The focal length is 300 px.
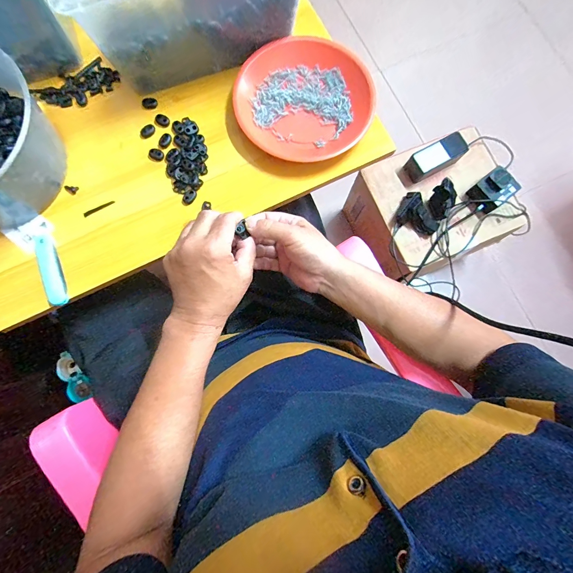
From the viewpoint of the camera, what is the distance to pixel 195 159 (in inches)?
16.82

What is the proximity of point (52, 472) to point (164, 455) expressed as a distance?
190mm

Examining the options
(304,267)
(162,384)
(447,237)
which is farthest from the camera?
(447,237)

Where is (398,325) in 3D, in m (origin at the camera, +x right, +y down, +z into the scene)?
(0.133, 0.046, 0.362)

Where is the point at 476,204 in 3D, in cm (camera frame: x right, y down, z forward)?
(43.7, -18.9, 70.0)

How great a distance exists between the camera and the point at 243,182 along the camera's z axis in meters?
0.494

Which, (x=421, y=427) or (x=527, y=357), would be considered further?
(x=527, y=357)

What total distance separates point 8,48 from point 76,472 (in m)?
0.597

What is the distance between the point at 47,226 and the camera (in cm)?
42.0

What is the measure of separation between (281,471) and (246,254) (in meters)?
0.218

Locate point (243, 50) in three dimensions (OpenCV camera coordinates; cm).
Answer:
(-6.2, -34.0, 44.0)

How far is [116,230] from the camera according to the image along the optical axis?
0.430 m

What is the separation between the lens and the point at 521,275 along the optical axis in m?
0.889

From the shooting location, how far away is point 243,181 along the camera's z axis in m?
0.494

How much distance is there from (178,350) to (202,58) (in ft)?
1.329

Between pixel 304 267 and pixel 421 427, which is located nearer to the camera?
pixel 421 427

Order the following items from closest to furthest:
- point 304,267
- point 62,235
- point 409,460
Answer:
point 409,460 → point 304,267 → point 62,235

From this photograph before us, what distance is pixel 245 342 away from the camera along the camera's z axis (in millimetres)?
460

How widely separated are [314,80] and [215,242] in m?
0.320

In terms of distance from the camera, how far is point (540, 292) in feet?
2.949

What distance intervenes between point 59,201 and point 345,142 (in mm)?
411

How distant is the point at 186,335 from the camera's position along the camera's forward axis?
1.030ft

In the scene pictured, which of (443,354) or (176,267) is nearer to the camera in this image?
(176,267)
